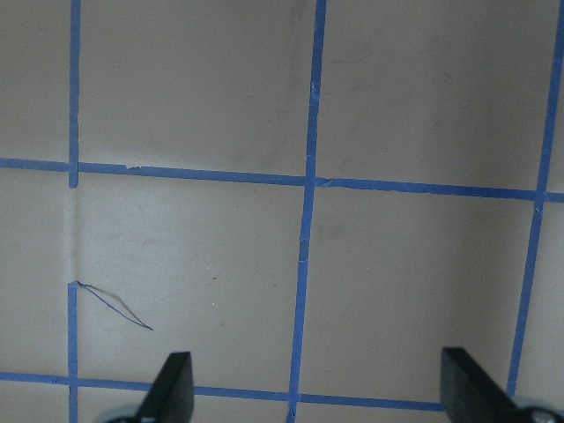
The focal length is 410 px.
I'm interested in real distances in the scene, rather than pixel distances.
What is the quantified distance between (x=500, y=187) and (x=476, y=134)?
0.061m

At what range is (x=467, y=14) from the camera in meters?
0.400

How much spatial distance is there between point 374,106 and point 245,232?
18.5cm

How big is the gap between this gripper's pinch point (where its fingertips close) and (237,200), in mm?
282

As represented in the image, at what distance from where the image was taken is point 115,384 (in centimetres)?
45.6

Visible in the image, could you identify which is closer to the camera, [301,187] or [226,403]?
[301,187]

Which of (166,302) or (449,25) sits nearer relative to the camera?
(449,25)

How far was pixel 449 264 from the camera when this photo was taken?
0.432 meters

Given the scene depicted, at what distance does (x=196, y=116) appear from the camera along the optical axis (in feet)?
1.368

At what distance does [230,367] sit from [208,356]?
2.7 centimetres

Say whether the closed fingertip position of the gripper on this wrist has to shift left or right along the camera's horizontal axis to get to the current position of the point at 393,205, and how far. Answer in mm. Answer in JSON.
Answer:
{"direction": "right", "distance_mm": 102}

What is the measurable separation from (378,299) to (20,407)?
1.383ft

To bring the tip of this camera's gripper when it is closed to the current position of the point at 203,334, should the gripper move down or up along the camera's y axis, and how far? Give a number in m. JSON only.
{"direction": "down", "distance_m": 0.076}

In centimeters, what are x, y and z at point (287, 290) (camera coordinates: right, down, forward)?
(0.4, 8.4, 43.9)

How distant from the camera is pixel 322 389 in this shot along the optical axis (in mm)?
452

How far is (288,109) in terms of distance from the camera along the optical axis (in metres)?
0.414

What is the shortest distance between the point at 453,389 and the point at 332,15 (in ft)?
1.205

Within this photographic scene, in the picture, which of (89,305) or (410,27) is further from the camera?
(89,305)

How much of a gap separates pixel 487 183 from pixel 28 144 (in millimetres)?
476

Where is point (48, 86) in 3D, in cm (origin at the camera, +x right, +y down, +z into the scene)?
(-23.9, -12.7, 41.6)

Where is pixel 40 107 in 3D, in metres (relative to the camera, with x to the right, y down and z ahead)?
(-0.249, -0.107, 0.419)

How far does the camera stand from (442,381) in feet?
0.474

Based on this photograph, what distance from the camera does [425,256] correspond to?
0.431 metres

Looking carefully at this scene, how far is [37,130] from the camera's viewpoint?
422 mm

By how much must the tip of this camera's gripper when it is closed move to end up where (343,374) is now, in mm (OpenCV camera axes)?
(53, 121, 289)
